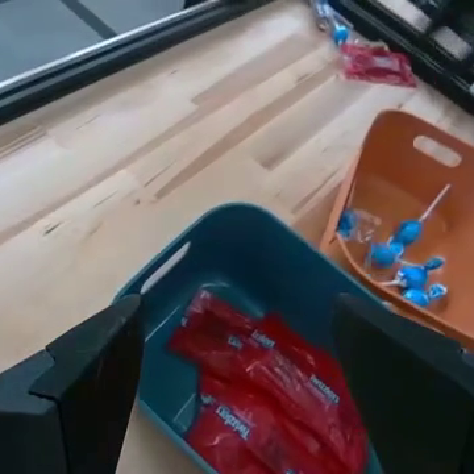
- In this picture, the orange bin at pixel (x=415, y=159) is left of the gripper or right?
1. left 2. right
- 2. right
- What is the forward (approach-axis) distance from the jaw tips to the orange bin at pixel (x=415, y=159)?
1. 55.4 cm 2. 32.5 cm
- 2. 32.5 cm
